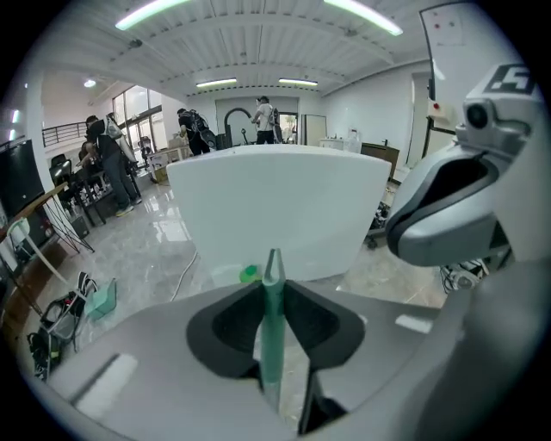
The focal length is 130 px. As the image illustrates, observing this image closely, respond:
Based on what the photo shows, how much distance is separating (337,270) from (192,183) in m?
0.665

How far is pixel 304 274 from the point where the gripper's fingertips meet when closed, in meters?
0.477

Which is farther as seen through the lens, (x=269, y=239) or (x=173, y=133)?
(x=173, y=133)

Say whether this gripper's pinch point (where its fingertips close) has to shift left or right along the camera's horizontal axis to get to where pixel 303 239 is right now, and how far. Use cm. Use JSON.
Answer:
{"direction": "right", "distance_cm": 9.1}

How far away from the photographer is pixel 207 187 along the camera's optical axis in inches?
11.31

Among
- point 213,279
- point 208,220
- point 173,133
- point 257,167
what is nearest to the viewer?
point 257,167

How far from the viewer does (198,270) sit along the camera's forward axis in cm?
61.5

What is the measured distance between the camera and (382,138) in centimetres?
223.5

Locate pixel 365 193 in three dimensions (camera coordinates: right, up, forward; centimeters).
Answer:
(30.1, 9.2, 37.0)

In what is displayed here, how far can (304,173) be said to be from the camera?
30.4 cm

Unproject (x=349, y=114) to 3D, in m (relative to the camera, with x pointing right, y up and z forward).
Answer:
(2.267, 3.221, 2.918)

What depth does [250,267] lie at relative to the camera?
0.407 meters

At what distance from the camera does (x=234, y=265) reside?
44.1cm

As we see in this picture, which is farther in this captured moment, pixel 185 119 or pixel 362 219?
pixel 185 119

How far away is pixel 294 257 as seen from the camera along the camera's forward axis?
46.5 cm

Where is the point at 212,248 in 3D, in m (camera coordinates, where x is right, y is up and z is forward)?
(-0.195, -0.087, 0.387)

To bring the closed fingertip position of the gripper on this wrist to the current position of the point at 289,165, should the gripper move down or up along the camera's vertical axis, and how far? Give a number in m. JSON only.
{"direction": "up", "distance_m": 0.183}

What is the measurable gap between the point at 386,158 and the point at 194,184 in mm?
3232

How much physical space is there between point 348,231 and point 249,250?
36.3 centimetres

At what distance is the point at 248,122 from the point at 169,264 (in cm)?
513.7

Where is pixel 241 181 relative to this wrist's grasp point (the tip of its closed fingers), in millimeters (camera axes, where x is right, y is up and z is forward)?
(-83, 147, 182)

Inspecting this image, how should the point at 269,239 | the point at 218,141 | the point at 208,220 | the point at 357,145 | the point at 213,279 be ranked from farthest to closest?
the point at 357,145 > the point at 218,141 > the point at 213,279 > the point at 269,239 > the point at 208,220

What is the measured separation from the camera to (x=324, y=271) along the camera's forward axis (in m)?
0.553

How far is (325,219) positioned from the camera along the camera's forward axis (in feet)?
1.291

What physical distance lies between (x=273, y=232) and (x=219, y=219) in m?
0.158

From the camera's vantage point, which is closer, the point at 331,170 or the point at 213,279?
the point at 331,170

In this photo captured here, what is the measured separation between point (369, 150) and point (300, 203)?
126.65 inches
